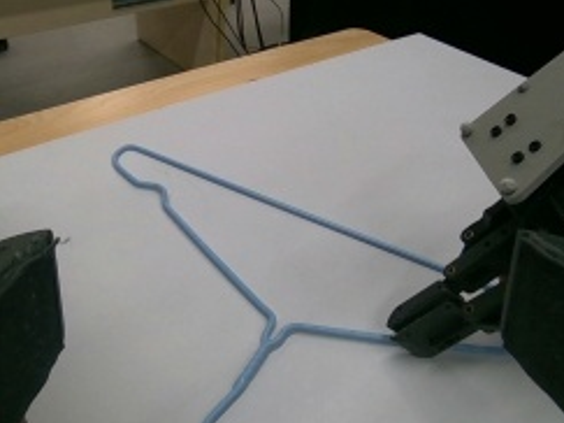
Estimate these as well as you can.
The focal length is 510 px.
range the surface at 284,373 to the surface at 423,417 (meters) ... 0.074
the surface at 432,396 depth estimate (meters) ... 0.272
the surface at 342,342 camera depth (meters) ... 0.293
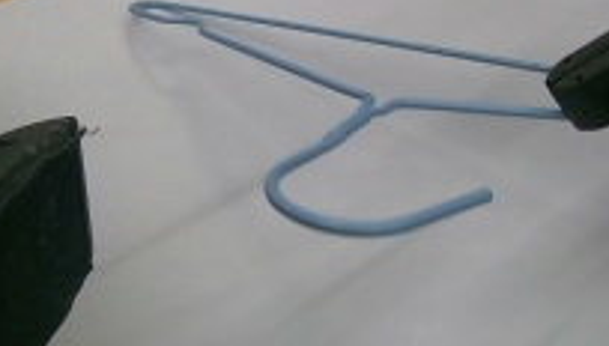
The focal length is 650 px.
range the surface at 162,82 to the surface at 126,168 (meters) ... 0.065
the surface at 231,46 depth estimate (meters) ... 0.378
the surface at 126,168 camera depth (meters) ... 0.313
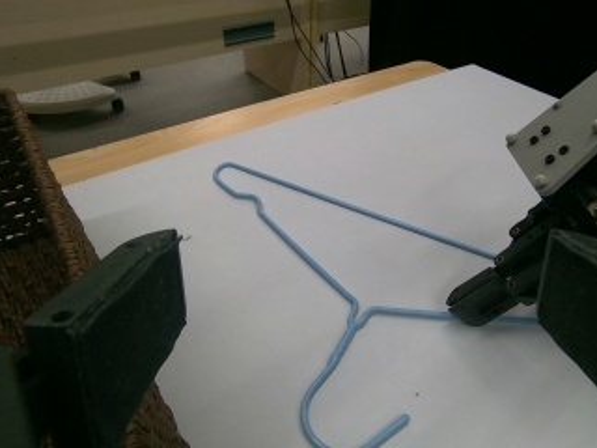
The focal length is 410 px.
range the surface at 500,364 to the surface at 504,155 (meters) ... 0.268
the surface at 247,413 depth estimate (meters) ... 0.233
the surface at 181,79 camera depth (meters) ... 2.004
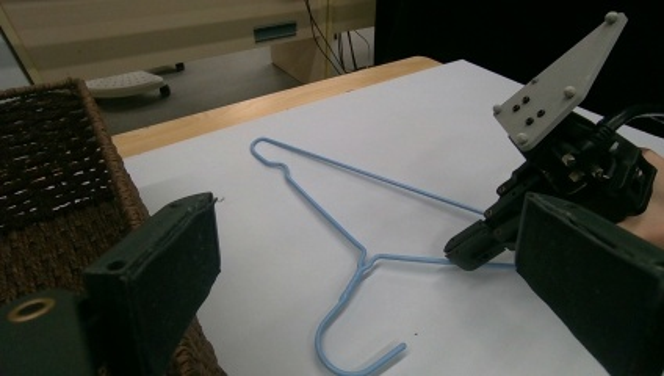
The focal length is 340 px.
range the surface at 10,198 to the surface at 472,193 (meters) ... 0.429
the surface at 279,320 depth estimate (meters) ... 0.249
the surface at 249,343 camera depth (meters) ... 0.235
